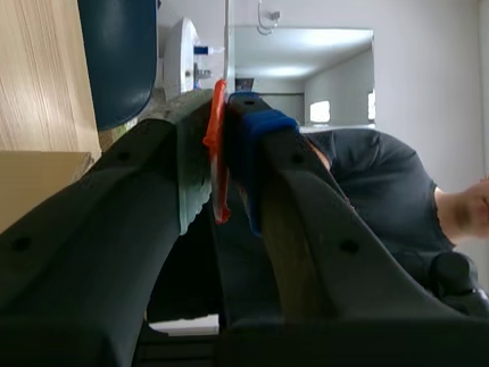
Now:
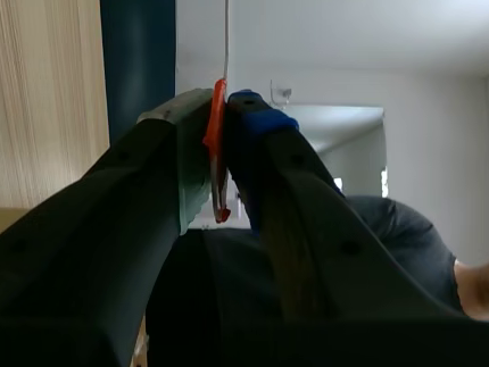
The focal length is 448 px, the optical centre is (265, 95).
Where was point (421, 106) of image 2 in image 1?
[410, 28]
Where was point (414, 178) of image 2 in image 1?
[400, 101]
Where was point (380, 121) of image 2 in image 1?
[369, 43]
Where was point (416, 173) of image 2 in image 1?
[403, 95]
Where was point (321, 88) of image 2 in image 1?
[309, 10]
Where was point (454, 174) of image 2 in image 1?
[440, 96]
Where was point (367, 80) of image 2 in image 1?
[357, 2]
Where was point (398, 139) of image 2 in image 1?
[386, 62]
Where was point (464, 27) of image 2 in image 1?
out of view
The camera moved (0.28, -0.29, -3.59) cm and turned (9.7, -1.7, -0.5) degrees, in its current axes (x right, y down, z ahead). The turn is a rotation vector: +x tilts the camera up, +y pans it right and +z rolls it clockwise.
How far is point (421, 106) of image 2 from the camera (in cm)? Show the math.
Same point in image 1: (410, 28)
Lens distortion: small
Corrected for the turn = (410, 28) rotated by (-9.7, 1.7, 0.5) degrees = (423, 105)
Parallax in x = 423 - 421 = 2 px, too small to triangulate
Depth by eye ≈ 288.1 cm
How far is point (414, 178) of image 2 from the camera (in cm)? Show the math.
Same point in image 1: (400, 101)
Lens distortion: small
Corrected for the turn = (400, 101) rotated by (-9.7, 1.7, 0.5) degrees = (417, 179)
Parallax in x = 417 - 414 = 3 px, too small to triangulate
Depth by eye ≈ 277.2 cm
